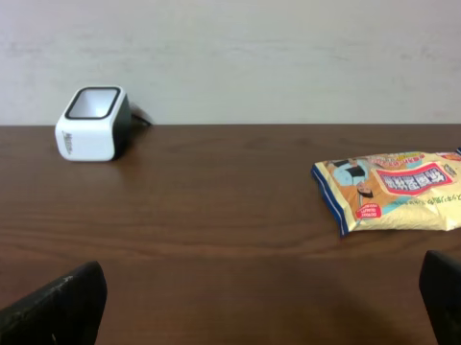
1. Rejecting the object shown lower in the frame, which of the yellow snack packet at (423,191) or the white barcode scanner would be chosen?
(1) the yellow snack packet (2) the white barcode scanner
(2) the white barcode scanner
2. In the camera image, the white barcode scanner is present on which side of the yellow snack packet at (423,191): left or right?
(1) right (2) left
(2) left
3. Which one, the yellow snack packet at (423,191) or the white barcode scanner, is not the leftmost of the two?
(1) the white barcode scanner (2) the yellow snack packet
(2) the yellow snack packet
